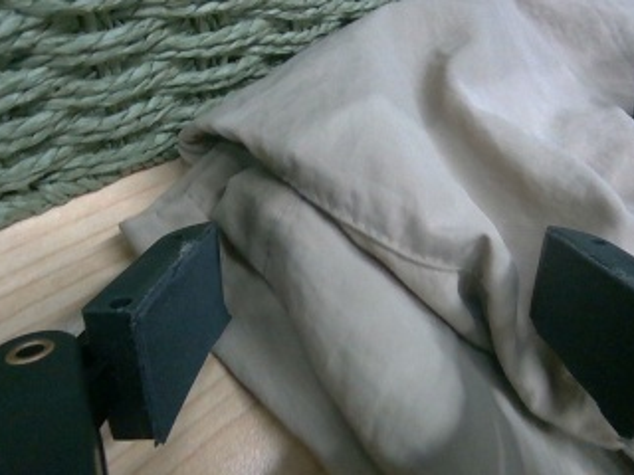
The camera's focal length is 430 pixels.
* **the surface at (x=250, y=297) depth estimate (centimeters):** 8.9
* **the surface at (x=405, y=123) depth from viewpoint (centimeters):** 10.4
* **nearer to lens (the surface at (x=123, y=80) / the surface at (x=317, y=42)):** surface at (x=123, y=80)
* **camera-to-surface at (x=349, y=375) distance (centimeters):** 8.1
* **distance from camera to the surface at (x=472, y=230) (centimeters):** 9.3
